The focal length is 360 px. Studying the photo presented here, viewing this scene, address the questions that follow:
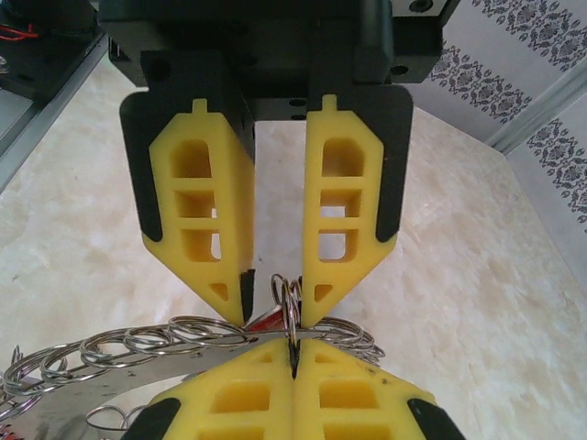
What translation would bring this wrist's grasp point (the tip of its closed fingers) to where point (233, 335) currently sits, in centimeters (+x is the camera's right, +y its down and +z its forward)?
(-2.0, 0.0, 2.1)

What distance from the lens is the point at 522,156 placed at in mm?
755

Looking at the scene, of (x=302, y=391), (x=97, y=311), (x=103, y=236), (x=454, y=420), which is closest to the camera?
(x=302, y=391)

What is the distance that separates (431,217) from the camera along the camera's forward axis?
456mm

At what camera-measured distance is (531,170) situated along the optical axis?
725 mm

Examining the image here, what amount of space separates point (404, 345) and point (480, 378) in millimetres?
87

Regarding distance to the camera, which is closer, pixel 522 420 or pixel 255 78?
pixel 255 78

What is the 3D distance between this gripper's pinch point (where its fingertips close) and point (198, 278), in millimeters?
35

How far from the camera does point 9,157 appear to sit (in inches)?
9.33

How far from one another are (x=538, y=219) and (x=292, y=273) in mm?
555

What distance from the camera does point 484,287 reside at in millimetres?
422

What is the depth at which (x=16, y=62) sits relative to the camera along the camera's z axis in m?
0.276

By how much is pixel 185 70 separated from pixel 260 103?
0.138 ft

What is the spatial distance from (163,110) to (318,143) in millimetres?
40

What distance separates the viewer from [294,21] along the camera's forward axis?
0.085 metres

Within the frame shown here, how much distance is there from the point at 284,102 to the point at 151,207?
2.43 inches

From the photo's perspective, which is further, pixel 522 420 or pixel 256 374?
pixel 522 420

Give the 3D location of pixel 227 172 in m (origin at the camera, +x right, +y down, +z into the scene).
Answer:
(-0.017, -0.013, 0.094)

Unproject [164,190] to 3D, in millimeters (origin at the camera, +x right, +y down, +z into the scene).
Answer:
(-34, -9, 95)

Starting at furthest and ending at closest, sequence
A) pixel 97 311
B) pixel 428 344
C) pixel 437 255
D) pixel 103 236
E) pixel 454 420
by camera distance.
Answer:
pixel 437 255
pixel 428 344
pixel 454 420
pixel 103 236
pixel 97 311

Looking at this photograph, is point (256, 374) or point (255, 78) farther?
point (255, 78)

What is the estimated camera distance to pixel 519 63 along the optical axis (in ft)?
2.199

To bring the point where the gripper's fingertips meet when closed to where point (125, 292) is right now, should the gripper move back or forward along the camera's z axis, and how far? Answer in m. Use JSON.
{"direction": "forward", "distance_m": 0.129}

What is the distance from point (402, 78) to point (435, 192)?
1.370 ft

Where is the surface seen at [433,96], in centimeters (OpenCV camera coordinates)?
(28.1, -25.6, 72.2)

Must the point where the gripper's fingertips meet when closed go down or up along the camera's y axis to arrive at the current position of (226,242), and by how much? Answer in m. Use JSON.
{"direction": "up", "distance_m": 0.030}

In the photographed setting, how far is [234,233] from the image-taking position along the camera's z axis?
0.098 m
